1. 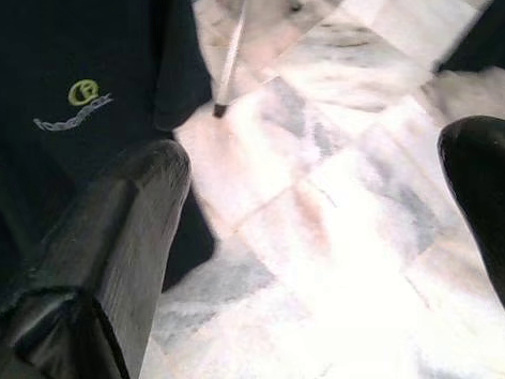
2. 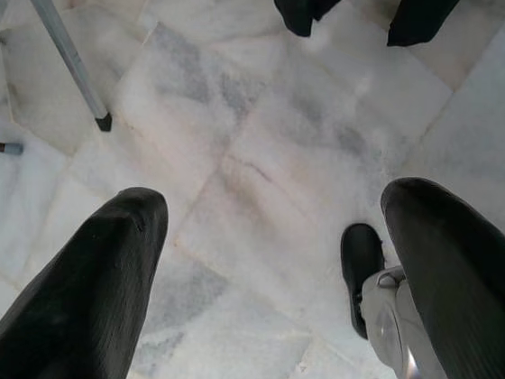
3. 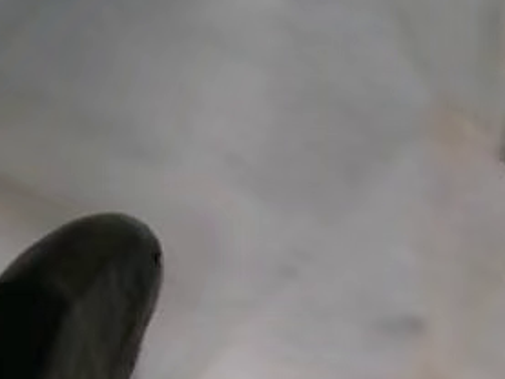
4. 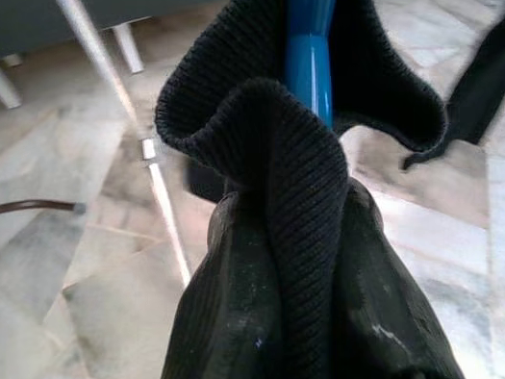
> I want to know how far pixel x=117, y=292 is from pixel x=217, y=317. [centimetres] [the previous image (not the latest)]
58.1 cm
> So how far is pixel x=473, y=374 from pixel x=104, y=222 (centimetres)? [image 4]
82.5 cm
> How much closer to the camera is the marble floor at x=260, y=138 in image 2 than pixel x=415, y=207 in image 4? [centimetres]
21.2 cm
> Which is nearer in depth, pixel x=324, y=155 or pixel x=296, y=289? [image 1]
pixel x=296, y=289
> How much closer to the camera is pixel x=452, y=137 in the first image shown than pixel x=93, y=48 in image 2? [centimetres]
63.3 cm
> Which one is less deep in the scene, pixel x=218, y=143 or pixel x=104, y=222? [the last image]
pixel x=218, y=143
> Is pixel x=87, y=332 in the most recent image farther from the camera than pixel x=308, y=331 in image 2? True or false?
true
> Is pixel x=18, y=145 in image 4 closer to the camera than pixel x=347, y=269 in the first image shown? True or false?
false
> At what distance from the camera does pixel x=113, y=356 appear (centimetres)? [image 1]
6.6 cm
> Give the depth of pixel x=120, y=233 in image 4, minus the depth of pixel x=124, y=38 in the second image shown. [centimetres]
19.1 cm
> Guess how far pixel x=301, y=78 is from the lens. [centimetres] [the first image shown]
117.2 cm
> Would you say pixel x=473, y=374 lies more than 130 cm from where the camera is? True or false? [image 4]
false
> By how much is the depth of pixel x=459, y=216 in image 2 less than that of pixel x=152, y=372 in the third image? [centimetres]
57.8 cm
